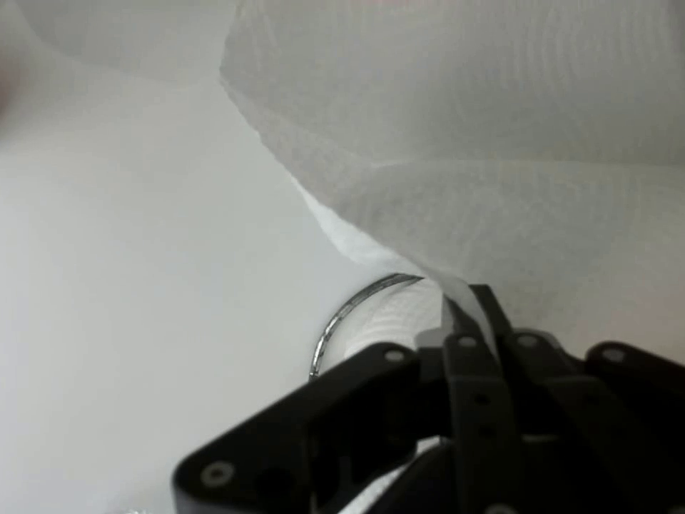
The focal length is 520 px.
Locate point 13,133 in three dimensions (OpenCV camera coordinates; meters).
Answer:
(-0.137, -0.052, 0.228)

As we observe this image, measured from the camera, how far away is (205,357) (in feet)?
0.895

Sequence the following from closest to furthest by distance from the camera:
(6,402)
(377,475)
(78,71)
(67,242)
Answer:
(377,475) → (78,71) → (67,242) → (6,402)

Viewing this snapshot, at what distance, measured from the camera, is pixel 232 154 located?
23.7cm

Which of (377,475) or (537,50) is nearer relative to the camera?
(377,475)

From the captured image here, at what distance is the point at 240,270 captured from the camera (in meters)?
0.257

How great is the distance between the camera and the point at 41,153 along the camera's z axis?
232 millimetres

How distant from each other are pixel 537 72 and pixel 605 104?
38mm

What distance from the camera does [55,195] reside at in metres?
0.238

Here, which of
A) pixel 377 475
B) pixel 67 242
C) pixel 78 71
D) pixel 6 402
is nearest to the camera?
pixel 377 475

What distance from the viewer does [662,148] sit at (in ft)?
0.808

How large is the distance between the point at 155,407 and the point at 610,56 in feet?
0.924

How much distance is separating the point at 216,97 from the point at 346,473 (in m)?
0.174

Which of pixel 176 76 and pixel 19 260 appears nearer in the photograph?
pixel 176 76

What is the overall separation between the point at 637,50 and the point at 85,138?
0.246m

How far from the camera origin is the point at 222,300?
0.860 feet

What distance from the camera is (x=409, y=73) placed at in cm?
22.2

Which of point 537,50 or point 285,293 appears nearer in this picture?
point 537,50

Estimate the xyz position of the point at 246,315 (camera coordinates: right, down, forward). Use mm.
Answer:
(-48, 29, 266)

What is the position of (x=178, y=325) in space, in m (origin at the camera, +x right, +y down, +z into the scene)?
(-0.081, 0.034, 0.265)

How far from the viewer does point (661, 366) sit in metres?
0.112

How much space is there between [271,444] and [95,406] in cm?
22.3

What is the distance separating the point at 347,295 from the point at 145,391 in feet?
0.382
